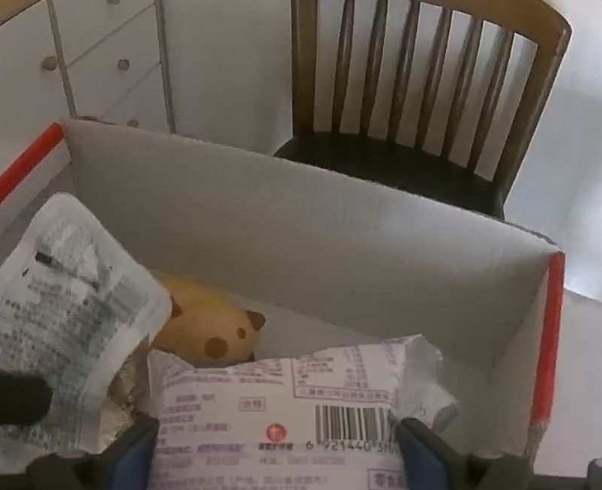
**Question:** Estimate the distance from the camera to point <318, 251>. Measure in inches. Round it.
**Answer:** About 12 inches from the camera.

**Question:** What's the depth to the pale purple packet at <280, 446>, in inches? Round it.
**Answer:** Approximately 5 inches.

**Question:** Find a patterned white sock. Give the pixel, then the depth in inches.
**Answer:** I can't tell, because I don't see any patterned white sock.

**Question:** Depth of point <225, 96> from the viewer, in inches? Round it.
**Answer:** 45 inches, roughly.

